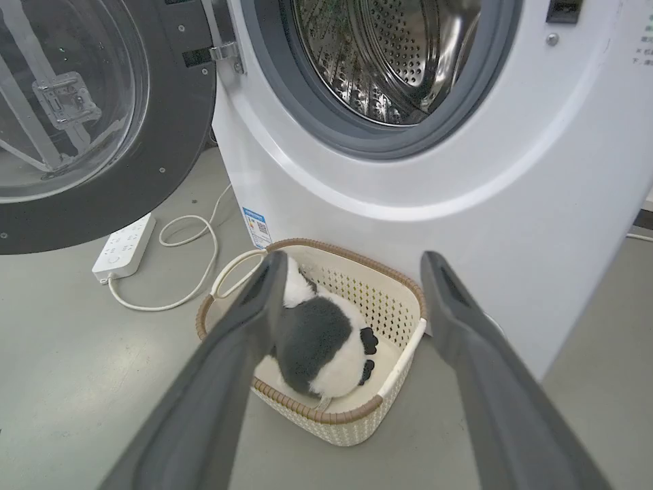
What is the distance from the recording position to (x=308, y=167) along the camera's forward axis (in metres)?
0.522

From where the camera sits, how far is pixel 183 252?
0.860 meters

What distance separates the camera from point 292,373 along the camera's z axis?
46.6 centimetres

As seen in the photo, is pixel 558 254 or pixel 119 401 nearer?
pixel 558 254

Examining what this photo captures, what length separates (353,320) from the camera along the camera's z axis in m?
0.479

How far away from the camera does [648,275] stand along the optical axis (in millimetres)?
608

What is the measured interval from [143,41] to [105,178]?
0.184m

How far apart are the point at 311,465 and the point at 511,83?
0.512 m

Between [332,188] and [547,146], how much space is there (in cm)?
29.8

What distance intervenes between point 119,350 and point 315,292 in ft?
1.359

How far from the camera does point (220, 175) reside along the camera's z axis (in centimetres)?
117.2

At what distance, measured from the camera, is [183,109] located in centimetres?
47.1

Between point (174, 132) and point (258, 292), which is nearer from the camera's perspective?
point (258, 292)

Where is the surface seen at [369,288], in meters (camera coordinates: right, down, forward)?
(0.069, 0.071, 0.538)

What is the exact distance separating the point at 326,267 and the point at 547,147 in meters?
0.378

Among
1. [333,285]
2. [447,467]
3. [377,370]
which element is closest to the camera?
[447,467]

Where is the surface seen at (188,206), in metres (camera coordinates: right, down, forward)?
(-0.420, -0.118, 1.037)

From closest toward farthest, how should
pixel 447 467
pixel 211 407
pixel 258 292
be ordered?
pixel 211 407
pixel 258 292
pixel 447 467

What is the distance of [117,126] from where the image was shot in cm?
44.6

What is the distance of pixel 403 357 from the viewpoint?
0.369 m

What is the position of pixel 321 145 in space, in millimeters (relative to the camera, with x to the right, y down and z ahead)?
(-7, -145, 481)

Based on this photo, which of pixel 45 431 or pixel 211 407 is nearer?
pixel 211 407

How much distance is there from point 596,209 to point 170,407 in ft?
1.127
